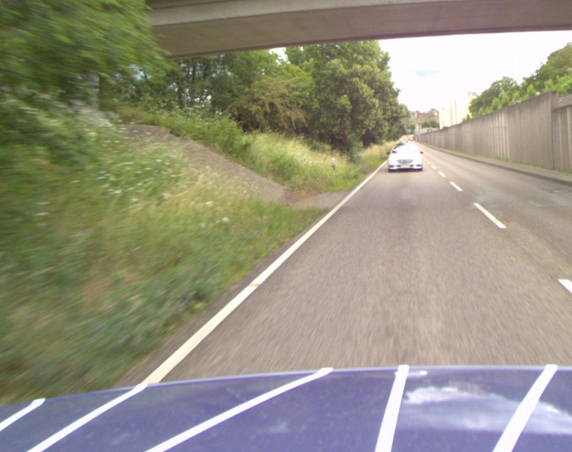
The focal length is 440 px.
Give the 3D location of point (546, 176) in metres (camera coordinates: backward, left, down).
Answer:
(-14.46, -9.63, -1.63)

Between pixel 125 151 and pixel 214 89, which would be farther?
pixel 214 89

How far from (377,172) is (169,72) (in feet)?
37.7

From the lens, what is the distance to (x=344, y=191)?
15.5m

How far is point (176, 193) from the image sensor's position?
7955 millimetres

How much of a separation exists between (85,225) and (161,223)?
3.30ft

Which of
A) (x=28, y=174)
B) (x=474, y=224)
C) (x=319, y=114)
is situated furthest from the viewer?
(x=319, y=114)

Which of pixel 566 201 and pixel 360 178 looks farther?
pixel 360 178

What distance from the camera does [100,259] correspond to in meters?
6.00

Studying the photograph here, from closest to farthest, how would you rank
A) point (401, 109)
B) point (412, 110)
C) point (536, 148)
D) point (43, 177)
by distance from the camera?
point (43, 177) → point (536, 148) → point (401, 109) → point (412, 110)

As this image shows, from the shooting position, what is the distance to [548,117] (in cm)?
1576

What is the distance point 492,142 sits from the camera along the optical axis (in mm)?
28055

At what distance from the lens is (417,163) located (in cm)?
2325

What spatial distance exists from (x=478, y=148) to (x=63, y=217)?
34.3 m

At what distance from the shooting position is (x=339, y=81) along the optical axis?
25661mm

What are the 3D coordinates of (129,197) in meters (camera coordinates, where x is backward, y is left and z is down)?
(-8.59, 2.54, -0.55)

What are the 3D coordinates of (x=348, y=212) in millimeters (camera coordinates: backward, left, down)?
(-10883, -1579, -318)

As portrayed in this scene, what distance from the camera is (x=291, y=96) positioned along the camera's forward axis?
25.4 m

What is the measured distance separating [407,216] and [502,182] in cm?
757

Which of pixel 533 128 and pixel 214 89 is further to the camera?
pixel 214 89

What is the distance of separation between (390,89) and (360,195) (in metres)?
15.9

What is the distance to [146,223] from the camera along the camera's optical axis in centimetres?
756

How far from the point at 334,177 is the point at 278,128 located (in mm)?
8370
